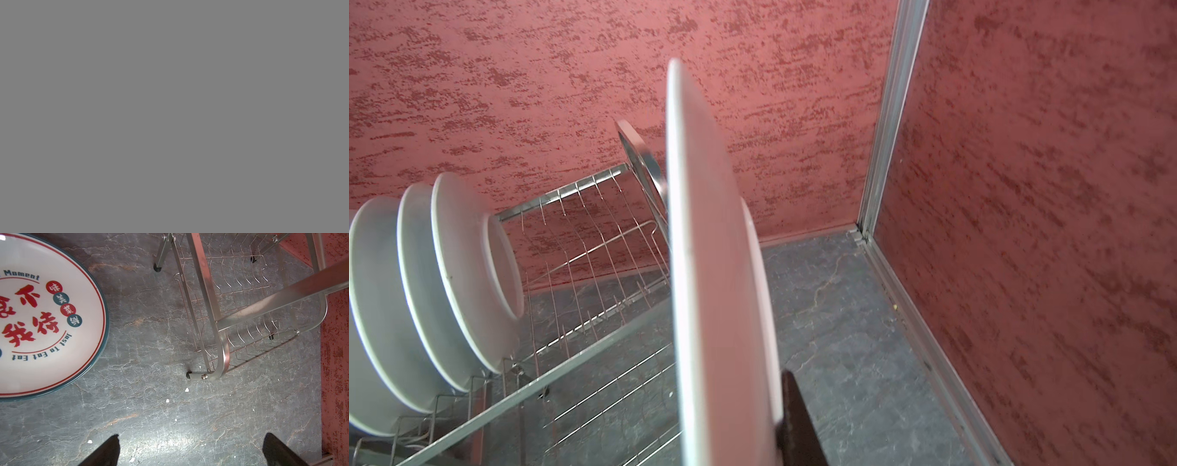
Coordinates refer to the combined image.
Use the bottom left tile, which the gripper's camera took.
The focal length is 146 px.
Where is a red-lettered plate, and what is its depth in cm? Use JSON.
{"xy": [30, 320], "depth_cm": 19.8}
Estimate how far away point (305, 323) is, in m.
0.566
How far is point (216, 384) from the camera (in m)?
0.365
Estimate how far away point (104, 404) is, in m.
0.256
